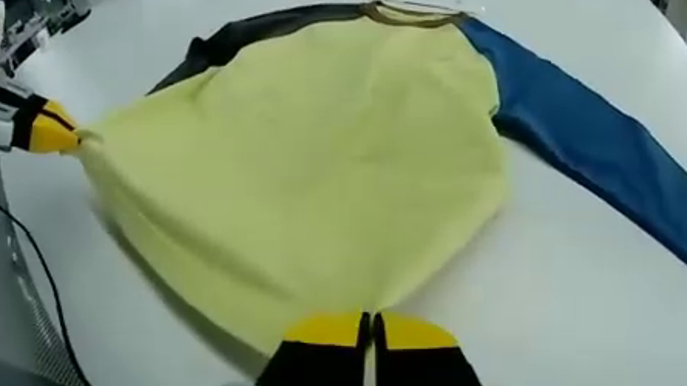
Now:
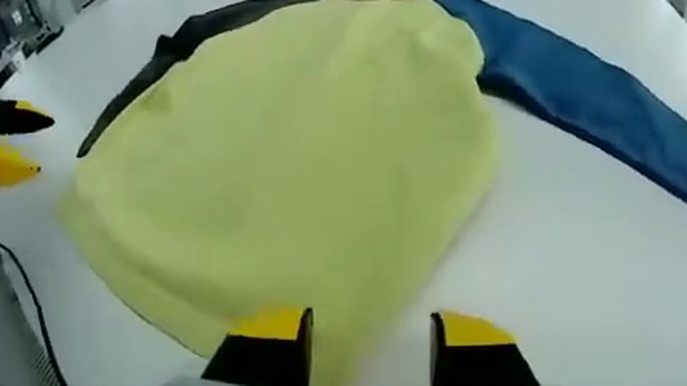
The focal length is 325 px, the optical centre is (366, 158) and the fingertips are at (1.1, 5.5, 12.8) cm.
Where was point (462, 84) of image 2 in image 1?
[480, 119]
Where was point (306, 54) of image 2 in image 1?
[337, 77]
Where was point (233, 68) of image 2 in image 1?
[267, 82]
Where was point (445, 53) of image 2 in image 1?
[466, 88]
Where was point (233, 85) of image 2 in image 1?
[267, 100]
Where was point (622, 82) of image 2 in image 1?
[632, 132]
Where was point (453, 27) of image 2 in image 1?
[475, 62]
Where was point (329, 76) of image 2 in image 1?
[358, 103]
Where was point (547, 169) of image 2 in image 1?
[548, 214]
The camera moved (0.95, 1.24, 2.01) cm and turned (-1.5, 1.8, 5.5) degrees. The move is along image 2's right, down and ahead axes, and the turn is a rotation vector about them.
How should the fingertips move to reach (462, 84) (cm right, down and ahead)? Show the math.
Same point in image 1: (480, 119)
Lens distortion: too large to triangulate
Estimated depth ≈ 22.0 cm
Right of the camera ≈ 6.8 cm
Down from the camera ≈ -5.3 cm
Offset = (right, down, depth) - fingertips = (6.8, -5.3, 22.0) - (1.1, 5.5, 12.8) = (5.7, -10.8, 9.2) cm
Between the fingers? no
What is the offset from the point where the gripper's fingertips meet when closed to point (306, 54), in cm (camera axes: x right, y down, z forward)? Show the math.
Same point in image 1: (337, 77)
Lens distortion: too large to triangulate
Estimated depth ≈ 28.3 cm
Right of the camera ≈ -5.5 cm
Down from the camera ≈ -9.5 cm
Offset = (right, down, depth) - fingertips = (-5.5, -9.5, 28.3) - (1.1, 5.5, 12.8) = (-6.6, -15.0, 15.5) cm
Between the fingers? no
